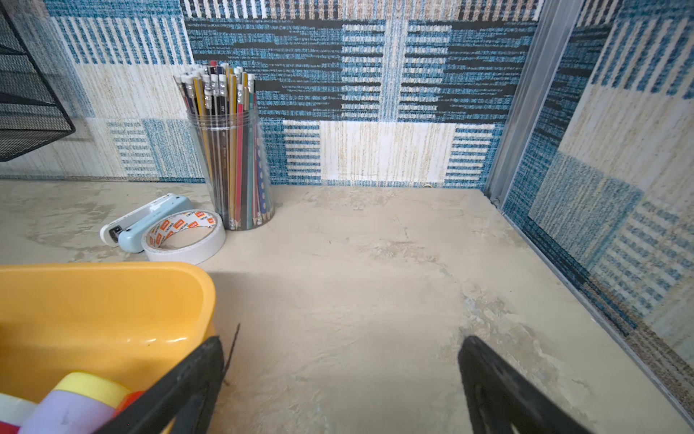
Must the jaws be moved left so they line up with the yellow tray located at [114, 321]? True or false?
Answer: True.
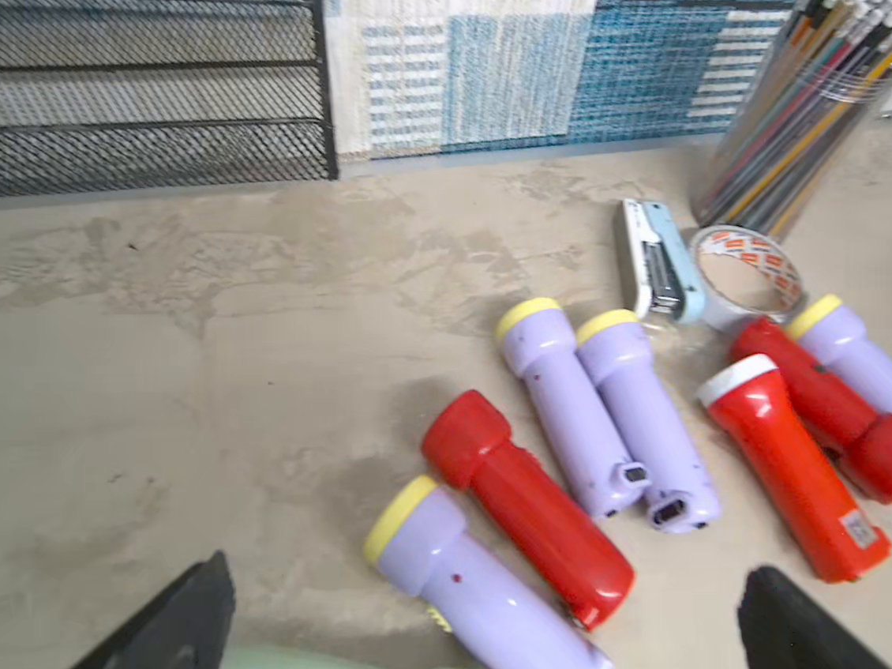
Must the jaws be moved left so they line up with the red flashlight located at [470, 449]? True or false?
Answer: True.
